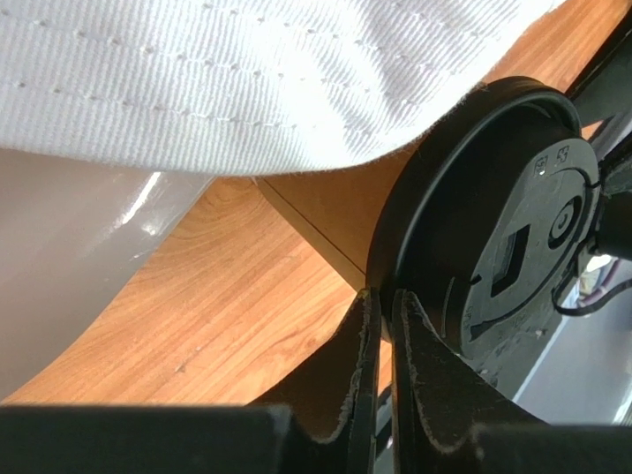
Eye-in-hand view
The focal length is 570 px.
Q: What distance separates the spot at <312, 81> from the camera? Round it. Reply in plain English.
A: 8cm from the camera.
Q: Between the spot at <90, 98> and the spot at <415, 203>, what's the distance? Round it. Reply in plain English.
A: I get 10cm.
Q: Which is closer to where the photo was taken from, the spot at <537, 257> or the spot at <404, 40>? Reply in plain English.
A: The spot at <404, 40>.
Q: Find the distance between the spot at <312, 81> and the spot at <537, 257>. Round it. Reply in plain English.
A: Roughly 12cm.
